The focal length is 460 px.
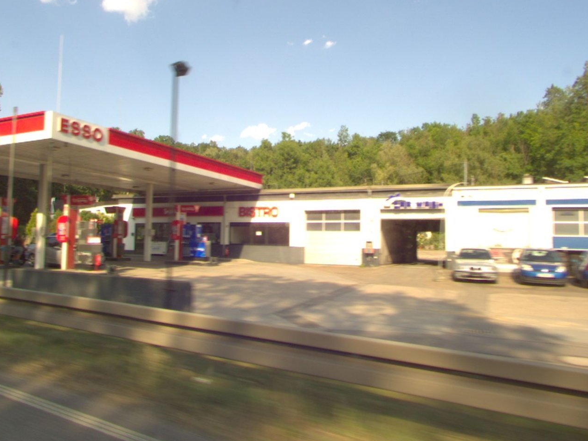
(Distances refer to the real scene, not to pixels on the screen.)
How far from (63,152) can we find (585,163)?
68.8 meters

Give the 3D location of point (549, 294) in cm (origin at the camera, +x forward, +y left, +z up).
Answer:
(1678, -916, -252)

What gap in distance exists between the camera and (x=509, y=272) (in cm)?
2313

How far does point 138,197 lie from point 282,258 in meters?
12.3

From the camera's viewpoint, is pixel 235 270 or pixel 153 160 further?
pixel 235 270

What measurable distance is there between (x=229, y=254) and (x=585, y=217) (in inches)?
775

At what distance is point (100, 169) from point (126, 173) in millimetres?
1480

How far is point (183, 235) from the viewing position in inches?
1003

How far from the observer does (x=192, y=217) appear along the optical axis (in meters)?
31.1

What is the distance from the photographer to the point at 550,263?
18597 millimetres

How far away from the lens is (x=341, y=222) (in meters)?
27.1

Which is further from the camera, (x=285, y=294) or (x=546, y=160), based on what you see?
(x=546, y=160)

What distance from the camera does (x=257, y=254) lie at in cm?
2890

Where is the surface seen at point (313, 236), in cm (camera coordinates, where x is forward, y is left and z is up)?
(2777, -115, -95)

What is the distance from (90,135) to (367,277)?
13027mm

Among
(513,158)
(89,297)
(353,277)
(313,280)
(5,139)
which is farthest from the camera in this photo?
(513,158)

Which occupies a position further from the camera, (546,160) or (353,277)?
(546,160)

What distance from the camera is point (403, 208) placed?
83.2 ft

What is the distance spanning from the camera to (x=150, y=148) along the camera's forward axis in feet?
64.0

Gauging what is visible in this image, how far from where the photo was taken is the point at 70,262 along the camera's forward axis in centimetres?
1901

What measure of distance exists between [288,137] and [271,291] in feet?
203

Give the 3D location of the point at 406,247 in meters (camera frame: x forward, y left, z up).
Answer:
(32.63, -7.91, -1.82)

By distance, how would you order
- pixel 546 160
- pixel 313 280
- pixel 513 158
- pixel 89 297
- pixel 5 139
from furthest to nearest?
pixel 513 158 → pixel 546 160 → pixel 313 280 → pixel 5 139 → pixel 89 297
